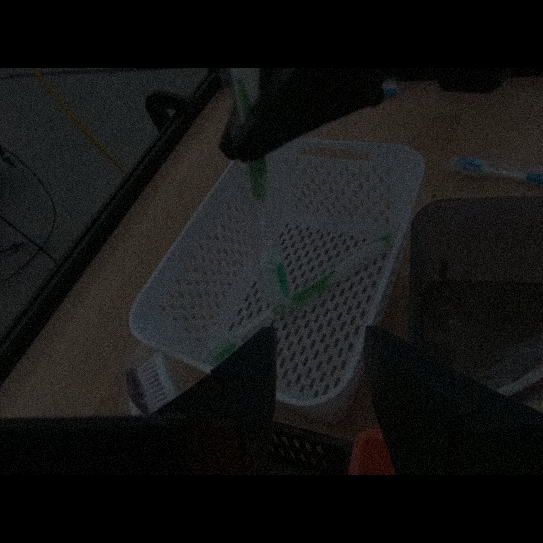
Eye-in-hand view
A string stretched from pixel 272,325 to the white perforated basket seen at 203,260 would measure 7.5 cm.
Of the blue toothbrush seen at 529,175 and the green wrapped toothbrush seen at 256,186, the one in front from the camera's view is the green wrapped toothbrush.
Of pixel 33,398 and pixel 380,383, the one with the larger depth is pixel 33,398.
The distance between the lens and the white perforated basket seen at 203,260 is 28.5 cm.
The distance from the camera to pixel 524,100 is 36.6 cm.
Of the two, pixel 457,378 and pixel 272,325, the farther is pixel 272,325.
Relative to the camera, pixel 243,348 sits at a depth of 8.9 cm.
